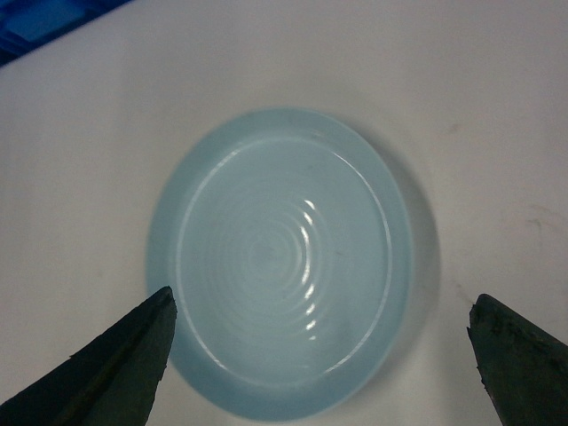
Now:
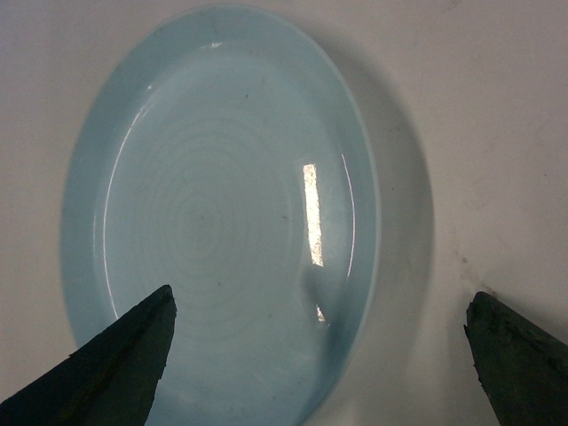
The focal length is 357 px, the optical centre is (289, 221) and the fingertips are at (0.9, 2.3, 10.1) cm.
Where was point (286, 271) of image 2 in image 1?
[338, 289]
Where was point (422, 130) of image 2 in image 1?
[433, 203]
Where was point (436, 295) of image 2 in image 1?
[441, 306]
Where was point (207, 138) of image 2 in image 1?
[276, 192]
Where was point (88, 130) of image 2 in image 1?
[173, 176]
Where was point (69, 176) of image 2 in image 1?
[153, 210]
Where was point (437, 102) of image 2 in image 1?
[442, 187]
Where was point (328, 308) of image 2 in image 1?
[370, 314]
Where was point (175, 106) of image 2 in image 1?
[249, 166]
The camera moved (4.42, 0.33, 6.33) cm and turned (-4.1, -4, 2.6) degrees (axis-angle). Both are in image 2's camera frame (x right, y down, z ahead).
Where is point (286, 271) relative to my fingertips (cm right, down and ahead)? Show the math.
Match in image 1: (338, 289)
Lens distortion: small
Corrected for the turn = (338, 289) rotated by (4.1, 4, -2.6) degrees = (365, 261)
Disparity in x = 365 - 286 = 79 px
Pixels from centre = 365 - 289 = 76 px
Depth = (focal length · move right - pixels from centre · move ahead) / disparity = (357 · 4.42 - 76 · 6.33) / 79 = (1577.94 - 481.08) / 79 = 1096.86 / 79 = 13.9 cm
Right of the camera = (x - centre x) · depth / focal length = (286 - 289) · 13.9 / 357 = -0.1 cm
Down from the camera = (y - centre y) · depth / focal length = (271 - 221) · 13.9 / 357 = 1.9 cm
From the fingertips = (right, down, depth) - fingertips = (-0.1, 1.9, 13.9) - (0.9, 2.3, 10.1) = (-1.0, -0.4, 3.8) cm
Would the fingertips close on that exact spot? no
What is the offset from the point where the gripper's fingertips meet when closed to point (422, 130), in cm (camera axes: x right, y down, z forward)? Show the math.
Match in image 1: (433, 203)
Lens distortion: small
Corrected for the turn = (433, 203) rotated by (4.1, 4, -2.6) degrees = (462, 169)
Disparity in x = 462 - 422 = 40 px
Pixels from centre = 462 - 289 = 173 px
Depth = (focal length · move right - pixels from centre · move ahead) / disparity = (357 · 4.42 - 173 · 6.33) / 40 = (1577.94 - 1095.09) / 40 = 482.85 / 40 = 12.1 cm
Right of the camera = (x - centre x) · depth / focal length = (422 - 289) · 12.1 / 357 = 4.5 cm
Down from the camera = (y - centre y) · depth / focal length = (130 - 221) · 12.1 / 357 = -3.1 cm
From the fingertips = (right, down, depth) - fingertips = (4.5, -3.1, 12.1) - (0.9, 2.3, 10.1) = (3.6, -5.4, 2.0) cm
Would the fingertips close on that exact spot? no
